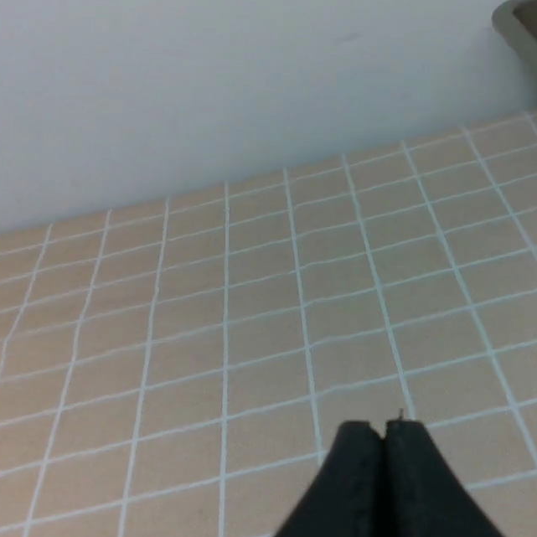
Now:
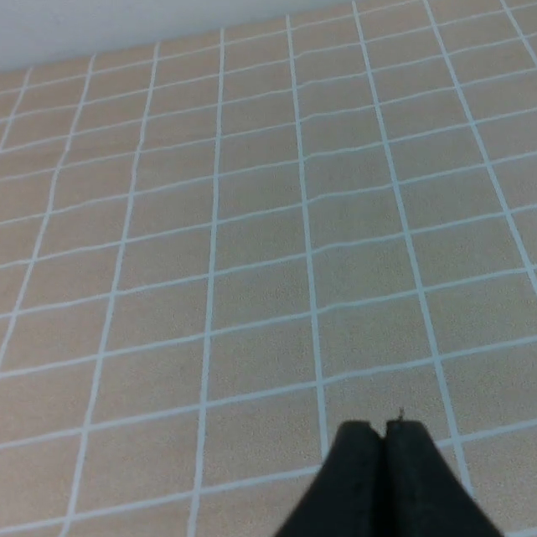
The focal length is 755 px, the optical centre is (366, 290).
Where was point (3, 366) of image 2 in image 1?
[36, 513]
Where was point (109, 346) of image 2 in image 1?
[132, 490]
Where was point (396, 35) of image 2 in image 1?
[384, 185]
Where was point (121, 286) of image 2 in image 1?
[142, 432]
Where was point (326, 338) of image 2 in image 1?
hidden
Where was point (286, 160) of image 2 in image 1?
[289, 306]
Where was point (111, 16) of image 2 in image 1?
[127, 175]
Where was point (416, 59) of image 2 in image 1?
[403, 207]
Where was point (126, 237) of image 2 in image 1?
[145, 384]
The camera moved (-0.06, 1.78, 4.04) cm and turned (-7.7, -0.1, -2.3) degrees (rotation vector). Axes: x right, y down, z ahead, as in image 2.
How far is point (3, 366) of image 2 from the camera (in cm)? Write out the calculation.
In image 1: (36, 513)
Lens distortion: small
Without the rotation = (36, 513) rotated by (7.7, 0.1, 2.3) degrees = (41, 393)
Parallax in x = 41 − 3 = 38 px
Pixels from centre = 41 − 366 = -325 px
Depth = (focal length × move right − pixels from centre × move ahead) / parallax = (755 × (-0.06) − (-325) × 4.04) / 38 = (-45.3 − (-1313)) / 38 = 1267.7 / 38 = 33.4 cm
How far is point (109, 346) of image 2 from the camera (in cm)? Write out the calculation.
In image 1: (132, 490)
Lens distortion: small
Without the rotation = (132, 490) rotated by (7.7, 0.1, 2.3) degrees = (134, 375)
Parallax in y = 375 − 346 = 29 px
Pixels from centre = 375 − 290 = 85 px
Depth = (focal length × move down − pixels from centre × move ahead) / parallax = (755 × 1.78 − 85 × 4.04) / 29 = (1343.9 − 343.4) / 29 = 1000.5 / 29 = 34.5 cm
